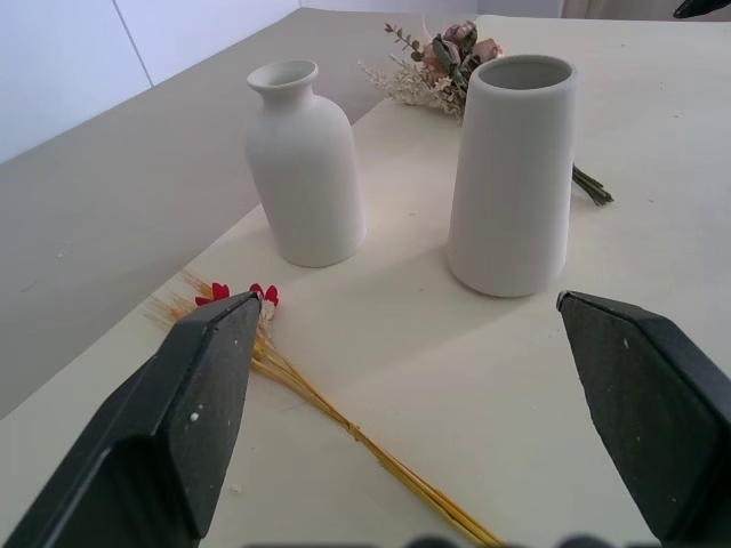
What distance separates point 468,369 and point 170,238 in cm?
28.8

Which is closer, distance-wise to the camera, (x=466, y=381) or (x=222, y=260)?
(x=466, y=381)

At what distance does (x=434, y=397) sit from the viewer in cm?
25.6

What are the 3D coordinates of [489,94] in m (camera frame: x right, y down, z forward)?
(0.063, -0.093, 0.228)

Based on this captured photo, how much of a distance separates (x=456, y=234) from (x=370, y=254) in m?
0.082

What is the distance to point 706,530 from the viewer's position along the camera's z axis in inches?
2.45

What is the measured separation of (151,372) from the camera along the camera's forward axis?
2.58 inches

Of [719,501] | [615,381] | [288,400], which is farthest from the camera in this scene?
[288,400]

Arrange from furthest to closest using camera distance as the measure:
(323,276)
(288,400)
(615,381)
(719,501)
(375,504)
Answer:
(323,276) → (288,400) → (375,504) → (615,381) → (719,501)

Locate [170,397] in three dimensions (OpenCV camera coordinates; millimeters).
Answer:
(-27, 17, 61)

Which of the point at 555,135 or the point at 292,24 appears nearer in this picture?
the point at 555,135

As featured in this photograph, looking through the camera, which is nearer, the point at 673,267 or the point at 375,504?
the point at 375,504

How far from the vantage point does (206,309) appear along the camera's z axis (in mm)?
85

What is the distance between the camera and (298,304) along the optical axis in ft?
1.068

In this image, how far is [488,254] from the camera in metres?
0.280

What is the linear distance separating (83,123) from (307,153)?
0.513 m

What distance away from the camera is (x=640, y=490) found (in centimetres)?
7.4

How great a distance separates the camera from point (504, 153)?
0.783 ft

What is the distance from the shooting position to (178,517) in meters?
0.066

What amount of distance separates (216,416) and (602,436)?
7.2 cm

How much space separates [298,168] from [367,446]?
175 mm

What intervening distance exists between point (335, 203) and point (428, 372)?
5.24 inches

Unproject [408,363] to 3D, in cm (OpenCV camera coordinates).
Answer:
(2.6, 5.3, 27.6)
